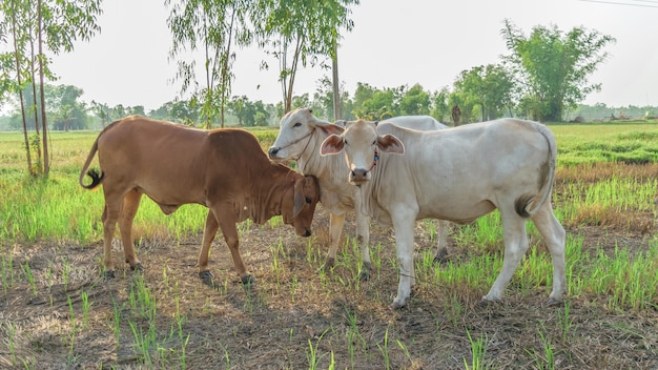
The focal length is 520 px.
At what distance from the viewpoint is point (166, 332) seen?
11.5ft

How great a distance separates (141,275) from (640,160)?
13.4 metres

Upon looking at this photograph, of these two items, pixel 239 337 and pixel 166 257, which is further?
pixel 166 257

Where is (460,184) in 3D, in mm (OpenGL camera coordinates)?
(941, 4, -3703)

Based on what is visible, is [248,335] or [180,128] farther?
[180,128]

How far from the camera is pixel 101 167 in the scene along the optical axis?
15.6ft

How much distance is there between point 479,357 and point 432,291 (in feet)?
3.36

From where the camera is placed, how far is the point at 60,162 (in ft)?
56.0

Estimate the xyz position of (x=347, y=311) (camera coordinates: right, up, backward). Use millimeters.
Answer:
(128, -882, -3617)

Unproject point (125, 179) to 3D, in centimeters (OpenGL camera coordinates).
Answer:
(-183, 5, -468)

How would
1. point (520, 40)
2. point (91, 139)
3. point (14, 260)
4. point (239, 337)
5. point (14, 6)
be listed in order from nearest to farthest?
point (239, 337) → point (14, 260) → point (14, 6) → point (91, 139) → point (520, 40)

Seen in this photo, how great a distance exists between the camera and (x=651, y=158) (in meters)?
13.7

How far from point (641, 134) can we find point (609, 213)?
17.9 m

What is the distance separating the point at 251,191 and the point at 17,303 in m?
2.04

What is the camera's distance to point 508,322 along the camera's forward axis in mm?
3375

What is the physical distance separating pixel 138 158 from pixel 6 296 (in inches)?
60.2

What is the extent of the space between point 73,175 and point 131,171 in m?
9.31

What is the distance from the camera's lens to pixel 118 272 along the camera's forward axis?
4809 mm

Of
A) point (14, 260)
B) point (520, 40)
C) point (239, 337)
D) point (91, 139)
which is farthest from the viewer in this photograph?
point (520, 40)

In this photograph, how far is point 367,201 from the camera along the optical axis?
13.1 feet

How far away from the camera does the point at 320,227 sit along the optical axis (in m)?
5.91

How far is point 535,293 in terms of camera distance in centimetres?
392

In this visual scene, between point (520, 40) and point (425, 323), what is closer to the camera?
point (425, 323)
